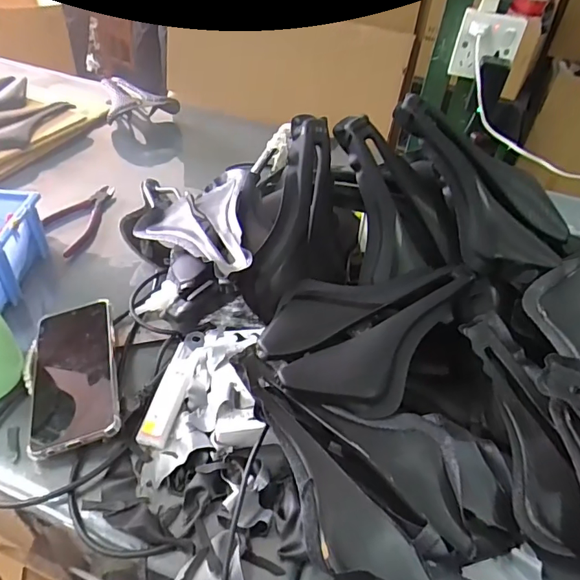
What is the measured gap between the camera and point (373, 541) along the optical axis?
352 millimetres

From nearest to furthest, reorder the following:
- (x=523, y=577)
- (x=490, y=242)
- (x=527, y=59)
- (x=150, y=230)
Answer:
(x=523, y=577)
(x=490, y=242)
(x=150, y=230)
(x=527, y=59)

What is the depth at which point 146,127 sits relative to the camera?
97.1cm

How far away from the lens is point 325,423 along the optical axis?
1.314 ft

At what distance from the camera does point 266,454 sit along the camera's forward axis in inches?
16.77

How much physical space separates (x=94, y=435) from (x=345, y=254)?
1.116 feet

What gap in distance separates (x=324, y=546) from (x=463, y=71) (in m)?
0.702

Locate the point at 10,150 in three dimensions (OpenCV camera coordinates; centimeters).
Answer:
(-45.8, -22.9, 76.8)

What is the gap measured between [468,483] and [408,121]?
14.17 inches

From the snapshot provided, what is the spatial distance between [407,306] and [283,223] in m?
0.151

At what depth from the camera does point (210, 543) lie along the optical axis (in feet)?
1.187

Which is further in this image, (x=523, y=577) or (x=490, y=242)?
(x=490, y=242)

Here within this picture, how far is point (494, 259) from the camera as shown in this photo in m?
0.488

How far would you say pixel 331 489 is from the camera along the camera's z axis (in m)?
0.369

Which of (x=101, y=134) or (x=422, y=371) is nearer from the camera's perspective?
(x=422, y=371)

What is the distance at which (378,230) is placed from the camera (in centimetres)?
50.1

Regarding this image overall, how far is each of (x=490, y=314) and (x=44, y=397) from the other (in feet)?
1.629

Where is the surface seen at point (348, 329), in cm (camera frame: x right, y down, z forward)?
(5.7, 3.8, 45.4)

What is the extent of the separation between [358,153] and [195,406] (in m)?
0.307

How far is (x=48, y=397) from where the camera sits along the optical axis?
1.740 feet

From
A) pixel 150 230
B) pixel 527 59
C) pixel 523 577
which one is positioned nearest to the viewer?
pixel 523 577

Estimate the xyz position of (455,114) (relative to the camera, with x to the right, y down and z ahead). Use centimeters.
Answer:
(28.8, -30.6, 81.7)

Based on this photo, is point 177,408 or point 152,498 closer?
point 152,498
